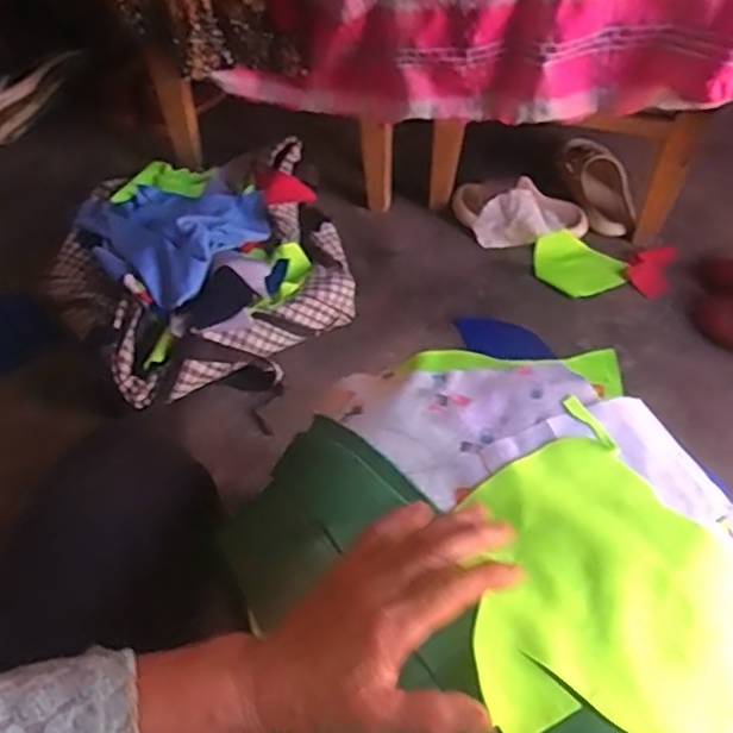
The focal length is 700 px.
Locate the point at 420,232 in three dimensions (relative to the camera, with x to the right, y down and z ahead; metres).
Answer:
(0.094, -0.232, 1.213)

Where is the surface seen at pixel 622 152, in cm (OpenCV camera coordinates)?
(46.8, -39.0, 127.7)

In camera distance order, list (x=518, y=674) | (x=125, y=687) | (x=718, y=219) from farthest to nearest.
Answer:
(x=718, y=219) > (x=518, y=674) > (x=125, y=687)

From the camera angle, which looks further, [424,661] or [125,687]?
[424,661]

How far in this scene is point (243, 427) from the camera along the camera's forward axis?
1.039 meters

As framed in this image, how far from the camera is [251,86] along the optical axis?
3.320ft

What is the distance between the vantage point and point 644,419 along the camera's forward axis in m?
0.527

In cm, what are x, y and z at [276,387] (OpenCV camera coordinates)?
(-13.3, 3.1, 104.0)

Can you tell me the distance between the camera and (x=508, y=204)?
3.817 ft

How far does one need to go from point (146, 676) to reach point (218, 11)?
85.0 centimetres

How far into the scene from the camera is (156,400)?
3.286 ft

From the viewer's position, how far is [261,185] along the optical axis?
1.132 meters

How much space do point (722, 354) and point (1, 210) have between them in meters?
1.268

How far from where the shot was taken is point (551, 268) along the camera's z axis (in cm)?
117.4

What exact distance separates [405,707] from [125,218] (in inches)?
37.50

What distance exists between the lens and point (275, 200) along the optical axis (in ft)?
3.661

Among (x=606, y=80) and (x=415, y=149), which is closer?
(x=606, y=80)

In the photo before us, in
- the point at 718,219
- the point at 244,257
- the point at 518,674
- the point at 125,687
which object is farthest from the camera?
the point at 718,219

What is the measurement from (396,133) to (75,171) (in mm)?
615

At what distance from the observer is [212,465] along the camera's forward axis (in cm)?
101.1

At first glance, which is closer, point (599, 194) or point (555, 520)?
point (555, 520)

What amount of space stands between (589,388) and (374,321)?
0.644 meters

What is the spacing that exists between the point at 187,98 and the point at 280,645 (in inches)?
38.40
